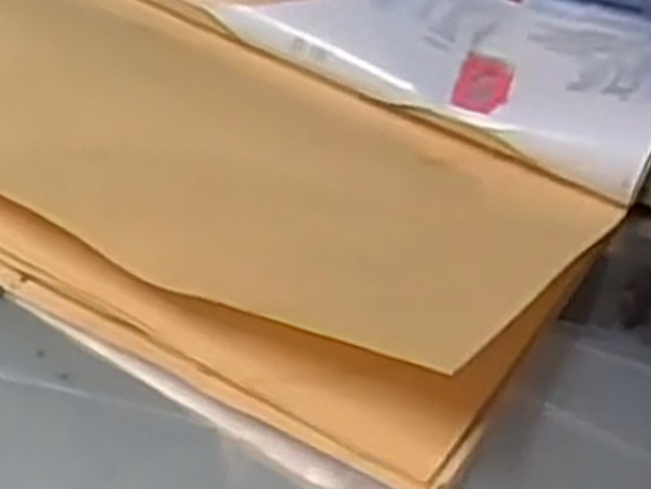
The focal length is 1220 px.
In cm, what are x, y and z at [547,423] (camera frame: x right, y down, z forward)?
(8.4, 6.9, 48.5)

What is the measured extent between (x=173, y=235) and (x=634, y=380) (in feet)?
0.621

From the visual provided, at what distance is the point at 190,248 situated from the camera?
1.579 feet

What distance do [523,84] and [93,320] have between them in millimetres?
226

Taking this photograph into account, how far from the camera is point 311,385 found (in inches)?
17.90

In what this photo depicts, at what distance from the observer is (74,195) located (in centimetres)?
49.9

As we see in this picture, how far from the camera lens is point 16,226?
1.632ft

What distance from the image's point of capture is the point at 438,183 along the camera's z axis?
565mm

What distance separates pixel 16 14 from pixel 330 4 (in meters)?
0.157

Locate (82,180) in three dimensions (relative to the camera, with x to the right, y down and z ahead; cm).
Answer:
(-10.2, -2.7, 51.0)

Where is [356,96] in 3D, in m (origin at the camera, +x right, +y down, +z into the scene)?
(0.014, -0.070, 0.597)

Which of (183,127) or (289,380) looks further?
(183,127)

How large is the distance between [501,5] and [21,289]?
11.05 inches

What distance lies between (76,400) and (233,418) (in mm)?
61

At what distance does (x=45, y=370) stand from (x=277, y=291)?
0.322 ft

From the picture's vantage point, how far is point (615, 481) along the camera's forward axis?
47.4 cm

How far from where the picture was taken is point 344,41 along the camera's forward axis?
60.2cm

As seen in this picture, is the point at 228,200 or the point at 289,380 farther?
the point at 228,200

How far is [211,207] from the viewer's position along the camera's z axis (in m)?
0.506

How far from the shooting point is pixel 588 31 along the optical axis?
61.3 centimetres
